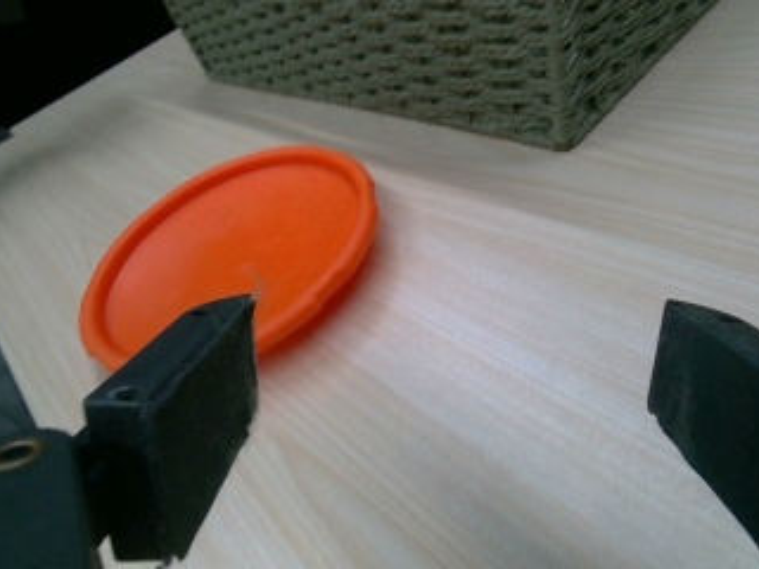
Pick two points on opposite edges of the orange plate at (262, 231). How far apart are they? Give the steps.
Physical size ~ 14.6 cm
Edge pixels: (101, 360), (359, 166)
Apparent size = sqrt((359 - 101)**2 + (360 - 166)**2) = 323 px
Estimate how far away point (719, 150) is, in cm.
21.7
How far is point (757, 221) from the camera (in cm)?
18.7
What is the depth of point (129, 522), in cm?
6.5
